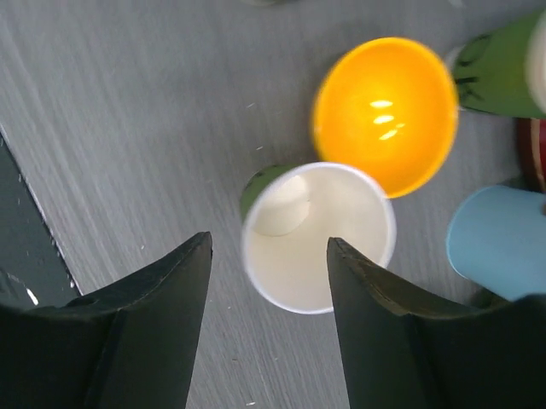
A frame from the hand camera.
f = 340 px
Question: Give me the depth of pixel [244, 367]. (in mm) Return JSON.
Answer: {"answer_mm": 318}

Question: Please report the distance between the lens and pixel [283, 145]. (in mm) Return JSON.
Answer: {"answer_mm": 280}

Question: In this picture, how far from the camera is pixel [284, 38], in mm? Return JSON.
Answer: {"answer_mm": 262}

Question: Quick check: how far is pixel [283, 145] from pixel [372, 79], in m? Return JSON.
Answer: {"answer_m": 0.086}

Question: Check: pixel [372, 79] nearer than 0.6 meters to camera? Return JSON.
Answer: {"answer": true}

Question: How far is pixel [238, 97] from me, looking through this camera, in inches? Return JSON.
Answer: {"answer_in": 10.4}

